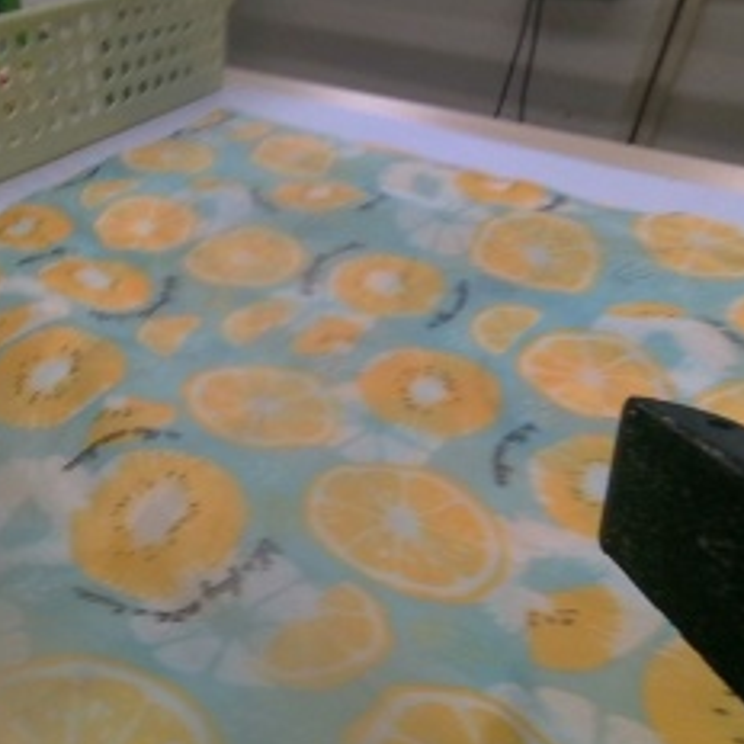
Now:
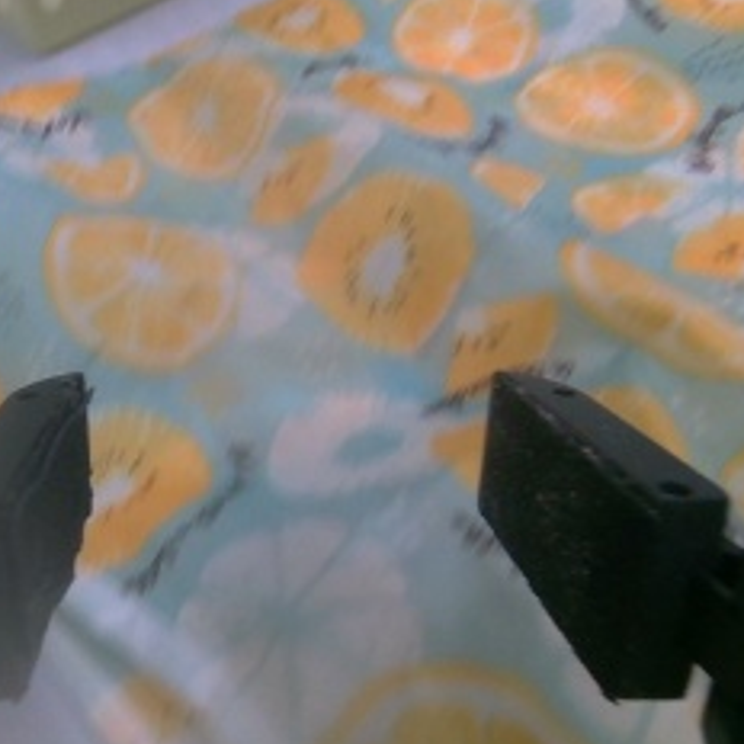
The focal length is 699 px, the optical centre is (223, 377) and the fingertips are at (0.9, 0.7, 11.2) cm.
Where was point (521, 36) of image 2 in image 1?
[186, 223]
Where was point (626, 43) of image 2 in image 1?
[256, 221]
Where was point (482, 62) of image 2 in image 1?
[160, 239]
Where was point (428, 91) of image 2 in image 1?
[115, 275]
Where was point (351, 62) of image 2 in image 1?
[60, 252]
